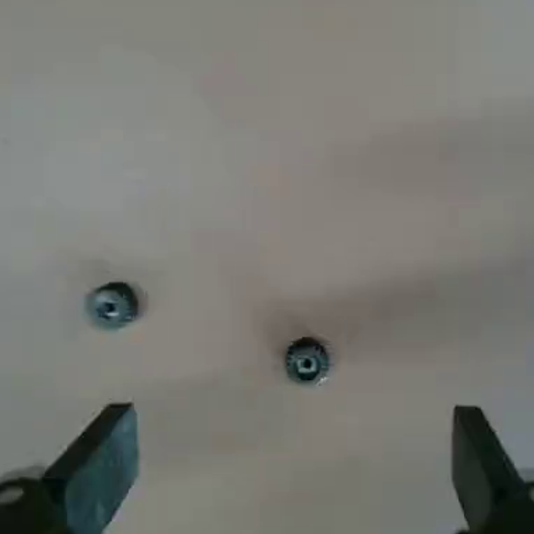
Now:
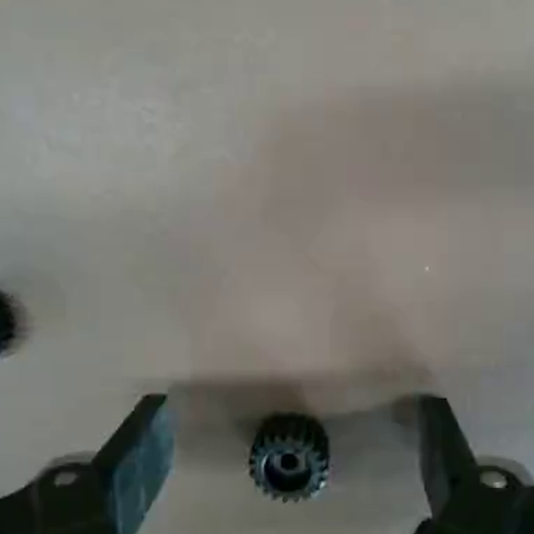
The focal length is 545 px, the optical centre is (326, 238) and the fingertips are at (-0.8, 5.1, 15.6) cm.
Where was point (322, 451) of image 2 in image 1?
[326, 354]
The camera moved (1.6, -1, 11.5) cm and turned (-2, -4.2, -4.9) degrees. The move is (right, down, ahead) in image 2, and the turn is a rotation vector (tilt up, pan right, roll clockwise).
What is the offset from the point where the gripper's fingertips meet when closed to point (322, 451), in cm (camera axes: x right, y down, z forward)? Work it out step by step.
In image 1: (326, 354)
Lens distortion: small
Without the rotation = (326, 354) rotated by (2, 4.2, 4.9) degrees = (357, 336)
Parallax in y = 336 − 451 = -115 px
Pixels from centre = 336 − 238 = 98 px
Depth = (focal length × move down − pixels from centre × move ahead) ÷ parallax = (545 × (-1) − 98 × 11.5) ÷ (-115) = (-545 − 1127) ÷ (-115) = -1672 ÷ (-115) = 14.5 cm
Right of the camera = (x − centre x) × depth ÷ focal length = (322 − 326) × 14.5 ÷ 545 = -0.1 cm
Down from the camera = (y − centre y) × depth ÷ focal length = (451 − 238) × 14.5 ÷ 545 = 5.7 cm
Offset = (right, down, depth) − fingertips = (-0.1, 5.7, 14.5) − (-0.8, 5.1, 15.6) = (0.7, 0.6, -1.1) cm
If I closed now, would that point be between the fingertips? yes
